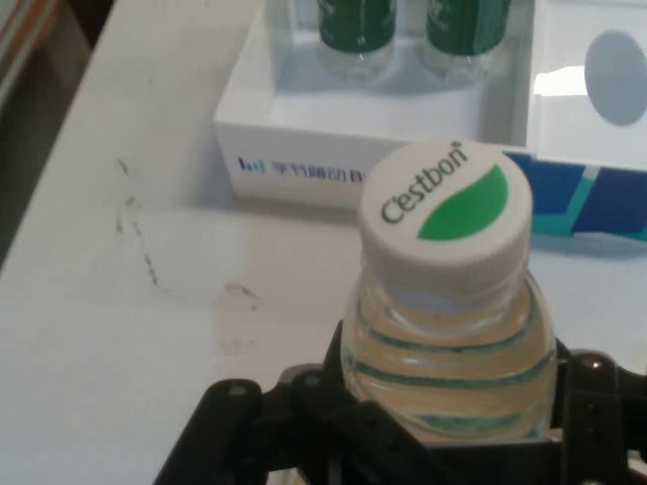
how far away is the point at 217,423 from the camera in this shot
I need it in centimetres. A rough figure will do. Roughly 12 cm
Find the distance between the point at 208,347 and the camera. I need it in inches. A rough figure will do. Roughly 15 in
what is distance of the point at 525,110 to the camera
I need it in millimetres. Roughly 381 mm
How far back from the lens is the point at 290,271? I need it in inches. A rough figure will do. Roughly 16 in
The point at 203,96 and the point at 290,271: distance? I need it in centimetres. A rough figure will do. Roughly 19 cm
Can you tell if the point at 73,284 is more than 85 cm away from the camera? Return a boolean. False
